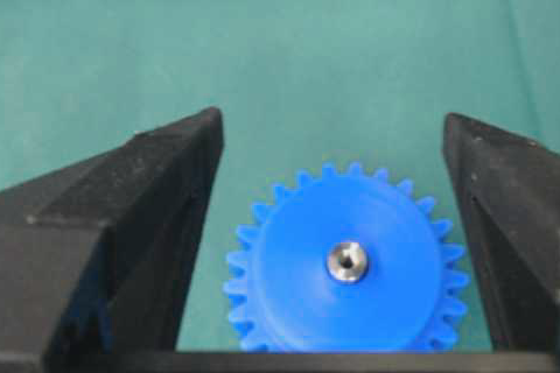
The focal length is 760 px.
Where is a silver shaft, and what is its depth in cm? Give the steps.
Location: (348, 260)
Edge pixels: (327, 262), (368, 262)
Size in the image = 368 - 327 = 41 px
True size ≈ 1.2 cm
Distance from the camera = focal length · true size / size in the image = 760 · 1.2 / 41 = 22.2 cm
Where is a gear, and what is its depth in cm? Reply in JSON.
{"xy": [294, 280], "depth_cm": 23.1}
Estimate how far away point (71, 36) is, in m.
0.321
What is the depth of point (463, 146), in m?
0.145
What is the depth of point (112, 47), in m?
0.319
